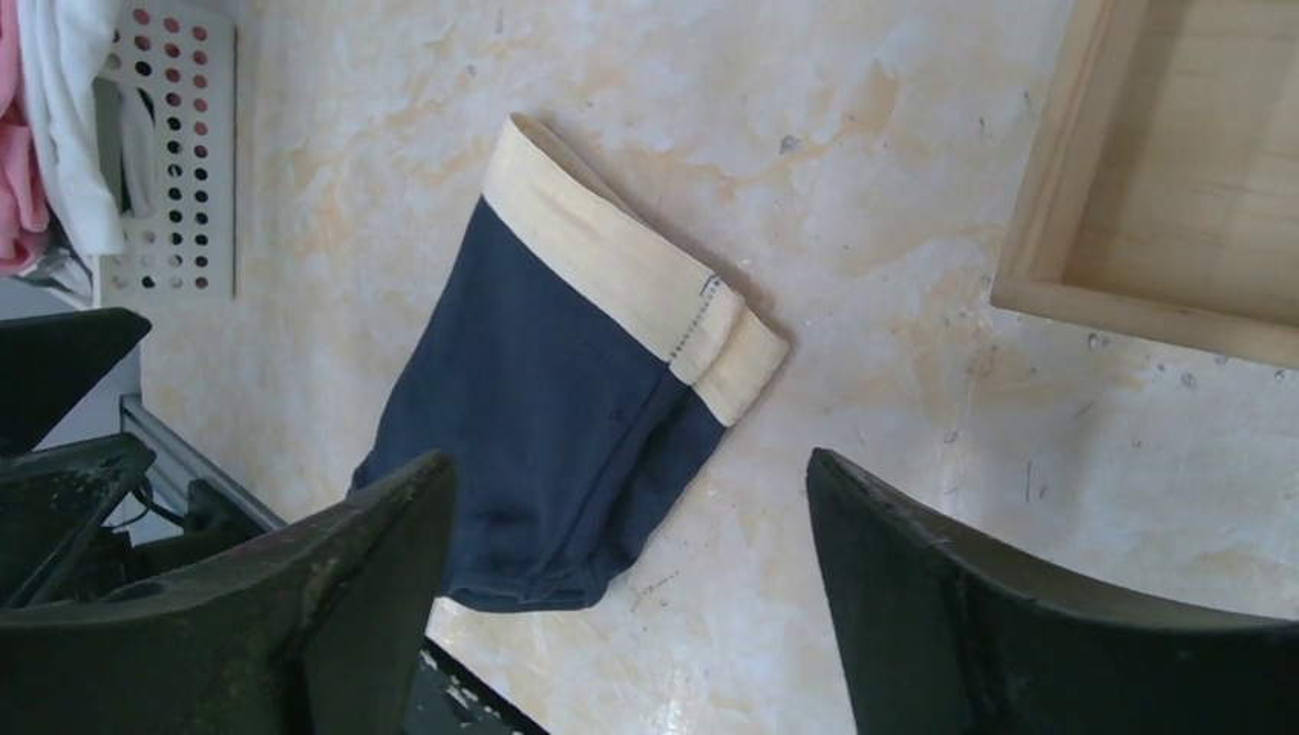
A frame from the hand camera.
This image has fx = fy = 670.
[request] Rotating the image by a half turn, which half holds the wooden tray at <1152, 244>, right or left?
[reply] left
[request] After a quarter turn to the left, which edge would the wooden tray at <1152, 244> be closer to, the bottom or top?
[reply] top
